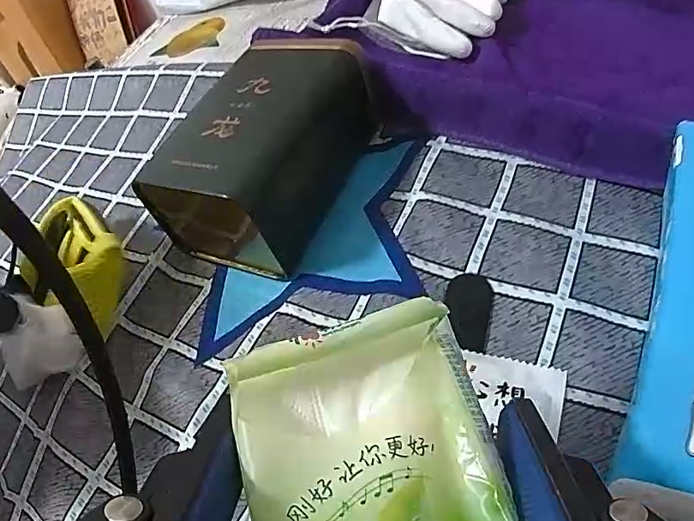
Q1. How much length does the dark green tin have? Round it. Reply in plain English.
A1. Best guess, 0.14 metres.

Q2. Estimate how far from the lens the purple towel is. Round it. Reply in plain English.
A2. I'd say 0.30 metres.

